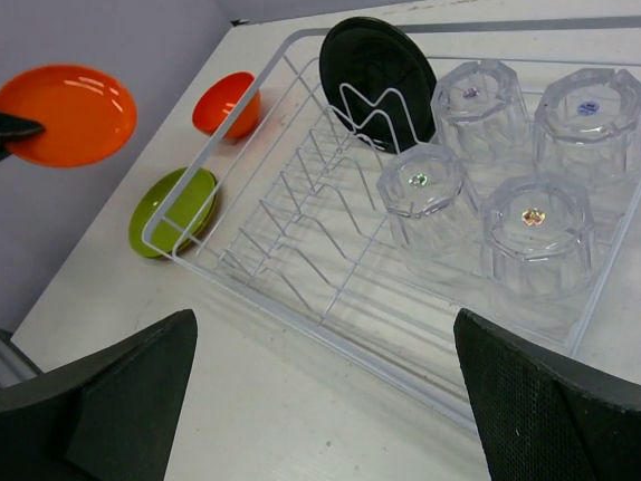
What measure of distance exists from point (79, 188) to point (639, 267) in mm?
808

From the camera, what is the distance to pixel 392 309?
1.325 ft

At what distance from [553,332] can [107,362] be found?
0.328 metres

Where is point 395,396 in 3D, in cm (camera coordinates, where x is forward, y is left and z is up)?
(36.2, -6.3, -13.1)

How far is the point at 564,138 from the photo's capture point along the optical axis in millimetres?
288

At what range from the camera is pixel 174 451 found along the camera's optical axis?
0.437m

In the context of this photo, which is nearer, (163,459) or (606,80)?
(163,459)

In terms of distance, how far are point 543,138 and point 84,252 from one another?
68.8 centimetres

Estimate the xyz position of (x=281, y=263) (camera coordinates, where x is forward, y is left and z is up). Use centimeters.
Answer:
(49.9, 4.4, -2.7)

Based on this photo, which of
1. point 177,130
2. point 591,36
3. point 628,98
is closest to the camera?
point 628,98

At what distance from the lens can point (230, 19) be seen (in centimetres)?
92.5

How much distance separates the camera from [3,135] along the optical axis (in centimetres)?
44.9

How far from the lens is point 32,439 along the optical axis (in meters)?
0.066

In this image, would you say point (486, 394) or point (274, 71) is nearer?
point (486, 394)

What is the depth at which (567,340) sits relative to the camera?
0.318m

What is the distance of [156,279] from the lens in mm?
593

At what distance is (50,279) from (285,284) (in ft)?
1.691

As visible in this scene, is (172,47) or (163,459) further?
(172,47)

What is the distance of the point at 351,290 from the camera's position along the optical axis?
43.7cm

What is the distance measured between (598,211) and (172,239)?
0.499 meters

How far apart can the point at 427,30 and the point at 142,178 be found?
0.506m

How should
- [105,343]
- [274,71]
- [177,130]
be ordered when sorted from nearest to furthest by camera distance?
[105,343] → [274,71] → [177,130]

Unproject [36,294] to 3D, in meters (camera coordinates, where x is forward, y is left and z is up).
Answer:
(0.750, 0.488, -0.092)
